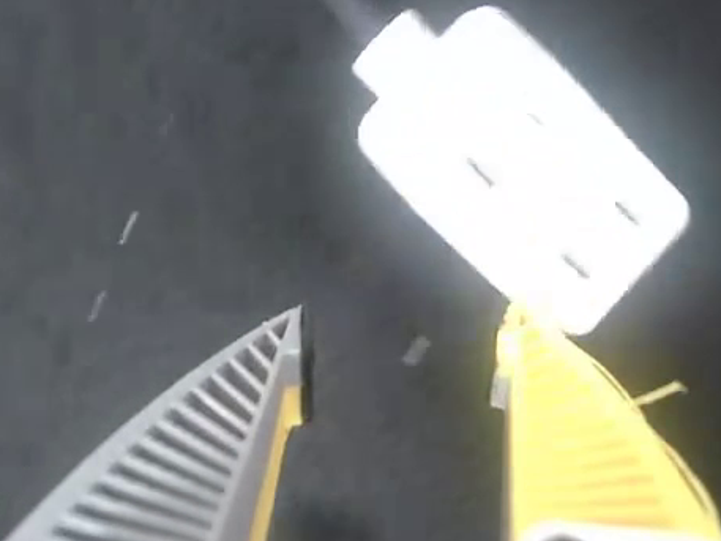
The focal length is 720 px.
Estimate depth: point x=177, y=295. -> approx. 0.143 m
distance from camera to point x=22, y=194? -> approx. 0.141 m
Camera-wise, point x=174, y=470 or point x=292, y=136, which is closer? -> point x=174, y=470
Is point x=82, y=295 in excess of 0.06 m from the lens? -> yes
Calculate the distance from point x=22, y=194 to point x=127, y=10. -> approx. 0.041 m
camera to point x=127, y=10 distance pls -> approx. 0.132 m
